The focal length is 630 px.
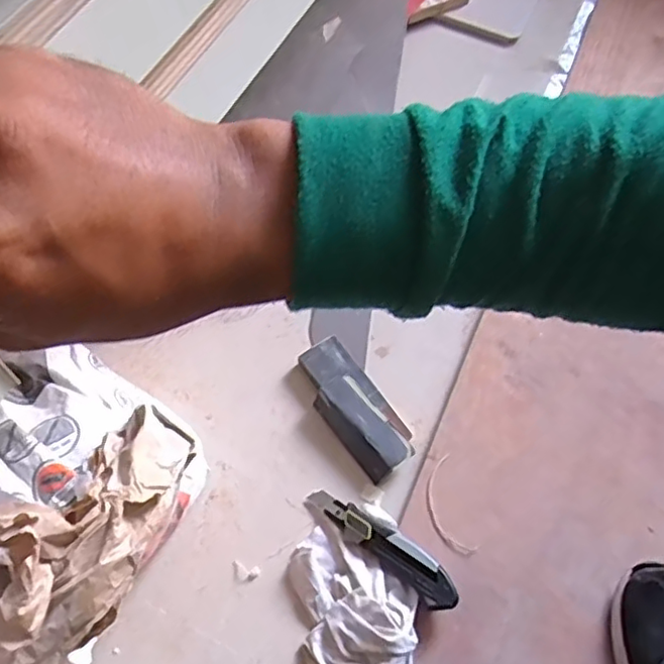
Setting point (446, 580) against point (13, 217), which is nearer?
point (13, 217)

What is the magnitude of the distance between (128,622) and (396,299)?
539 millimetres

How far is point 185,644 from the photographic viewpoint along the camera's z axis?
1.991 ft

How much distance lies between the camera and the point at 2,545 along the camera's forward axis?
36.3 cm

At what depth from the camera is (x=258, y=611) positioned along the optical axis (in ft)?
2.03

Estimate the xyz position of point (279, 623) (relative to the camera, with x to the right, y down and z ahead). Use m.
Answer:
(-0.051, 0.282, 0.614)

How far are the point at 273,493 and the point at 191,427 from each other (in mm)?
119

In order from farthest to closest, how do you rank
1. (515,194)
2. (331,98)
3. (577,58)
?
(577,58) > (331,98) > (515,194)

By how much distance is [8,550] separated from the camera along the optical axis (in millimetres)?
361

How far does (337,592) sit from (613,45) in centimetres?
95.8

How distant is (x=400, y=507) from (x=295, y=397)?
6.74 inches

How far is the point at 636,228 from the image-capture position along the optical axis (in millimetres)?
207

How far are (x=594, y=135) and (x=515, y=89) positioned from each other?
91.7cm

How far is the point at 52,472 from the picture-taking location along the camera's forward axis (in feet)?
1.38

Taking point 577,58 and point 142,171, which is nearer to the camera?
point 142,171

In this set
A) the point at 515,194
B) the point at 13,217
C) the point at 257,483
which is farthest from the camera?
the point at 257,483

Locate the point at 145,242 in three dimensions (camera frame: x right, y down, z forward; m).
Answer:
(-0.050, -0.024, 0.170)

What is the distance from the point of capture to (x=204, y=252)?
0.604 ft

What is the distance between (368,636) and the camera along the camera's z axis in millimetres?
573

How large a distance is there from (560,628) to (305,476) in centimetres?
29.0

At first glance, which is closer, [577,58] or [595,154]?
[595,154]

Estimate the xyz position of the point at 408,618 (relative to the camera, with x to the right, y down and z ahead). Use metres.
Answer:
(0.072, 0.272, 0.601)

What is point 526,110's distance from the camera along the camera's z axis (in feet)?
0.70
